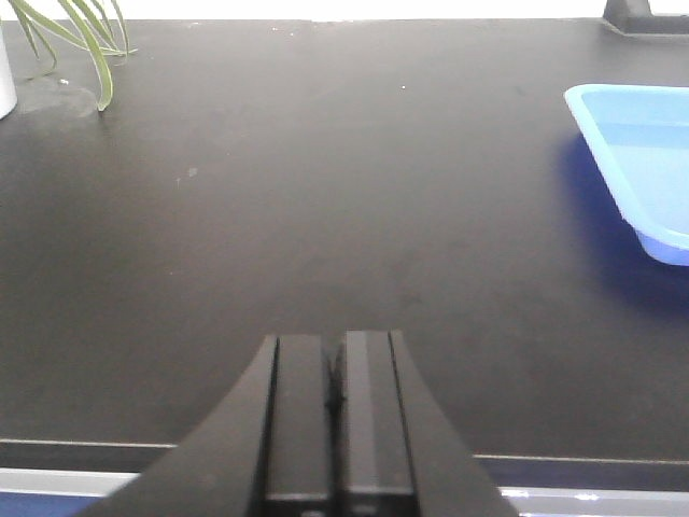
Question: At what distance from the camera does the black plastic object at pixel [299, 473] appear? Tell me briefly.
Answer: Roughly 3.1 in from the viewpoint.

